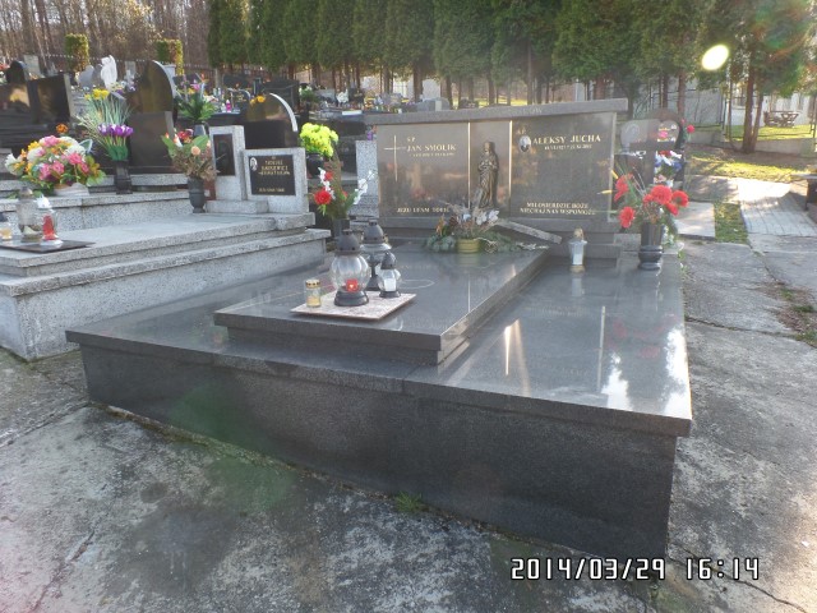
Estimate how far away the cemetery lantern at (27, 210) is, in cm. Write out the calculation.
Edges: (24, 186), (31, 242)
True span ≈ 32.3 cm
Span in the image = sqrt((31 - 24)^2 + (242 - 186)^2) = 56 px
Focal length ≈ 540 px
Distance = focal length * true span / span in the image = 540 * 32.3 / 56 = 311.5 cm
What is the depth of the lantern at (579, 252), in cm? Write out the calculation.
Edges: (579, 227), (573, 270)
True span ≈ 27.6 cm
Span in the image = sqrt((579 - 573)^2 + (270 - 227)^2) = 43 px
Distance = focal length * true span / span in the image = 540 * 27.6 / 43 = 346.6 cm
